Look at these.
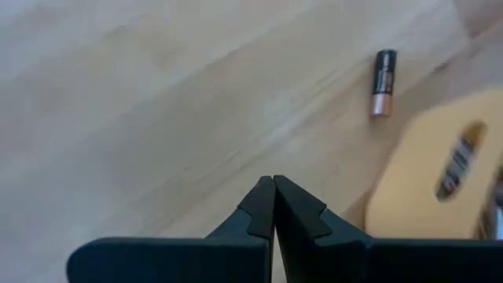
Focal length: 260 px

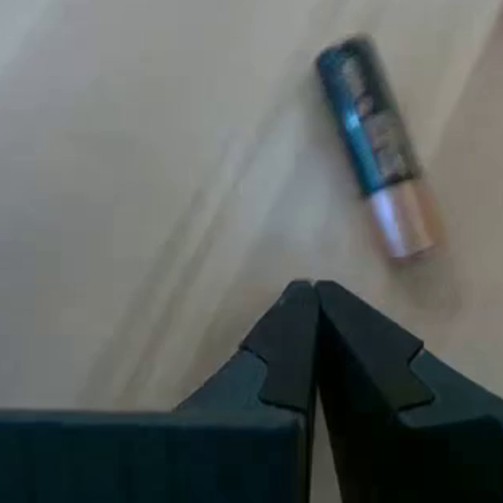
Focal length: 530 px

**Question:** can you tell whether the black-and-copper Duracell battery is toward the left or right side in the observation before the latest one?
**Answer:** right

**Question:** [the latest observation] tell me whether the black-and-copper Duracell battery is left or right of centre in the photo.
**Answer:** right

